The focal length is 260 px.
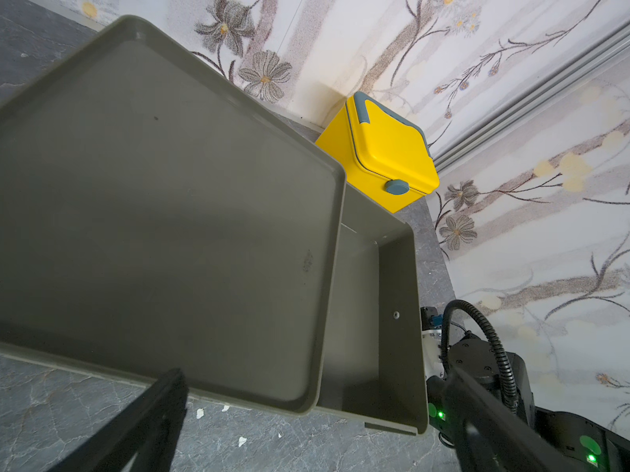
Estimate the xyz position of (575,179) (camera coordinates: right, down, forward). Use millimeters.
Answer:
(608, -125, 622)

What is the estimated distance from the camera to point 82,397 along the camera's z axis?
247 millimetres

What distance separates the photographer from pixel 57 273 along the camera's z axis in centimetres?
11.6

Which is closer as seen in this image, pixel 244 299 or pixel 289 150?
pixel 244 299

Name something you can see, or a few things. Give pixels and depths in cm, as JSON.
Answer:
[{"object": "pulled-out drawer", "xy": [374, 319], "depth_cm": 29.7}]

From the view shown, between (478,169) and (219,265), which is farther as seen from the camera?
(478,169)

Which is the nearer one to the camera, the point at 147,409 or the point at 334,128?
the point at 147,409

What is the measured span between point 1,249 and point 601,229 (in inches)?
34.97

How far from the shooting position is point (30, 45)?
0.333 metres

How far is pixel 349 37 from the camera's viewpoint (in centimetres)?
51.3

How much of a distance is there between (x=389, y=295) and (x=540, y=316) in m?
0.588

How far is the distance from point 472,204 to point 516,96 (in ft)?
0.929

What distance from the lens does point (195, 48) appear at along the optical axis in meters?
0.477

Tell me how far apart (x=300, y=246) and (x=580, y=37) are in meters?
0.829

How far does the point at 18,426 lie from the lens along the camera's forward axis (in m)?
0.220

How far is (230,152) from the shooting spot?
0.193 meters

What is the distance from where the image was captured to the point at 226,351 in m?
0.144

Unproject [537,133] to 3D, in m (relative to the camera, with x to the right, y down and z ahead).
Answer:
(0.579, -0.251, 0.690)
